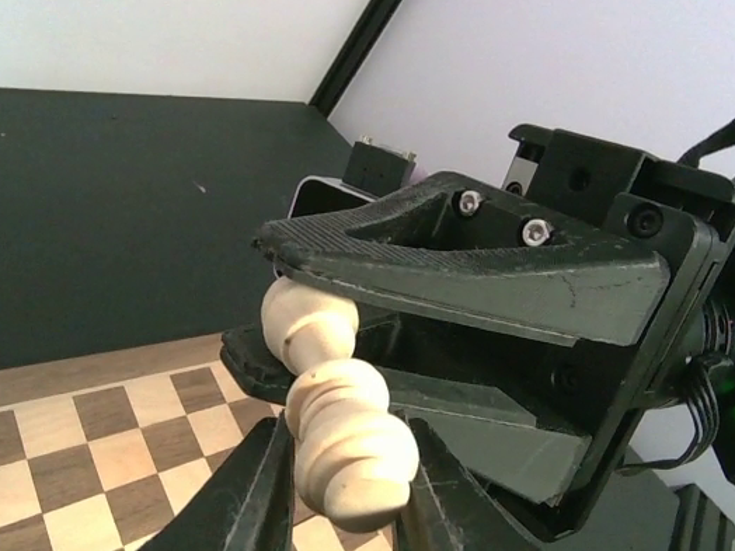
- which nearer pixel (558, 58) vs pixel (686, 341): Pixel (686, 341)
- point-to-point distance pixel (239, 94)–pixel (627, 390): 72.3 cm
- pixel (655, 516) depth estimate: 60.2 cm
- greater camera distance (pixel (477, 258), pixel (627, 390)): Pixel (627, 390)
- 3D distance between pixel (551, 431) and pixel (686, 341): 6.3 cm
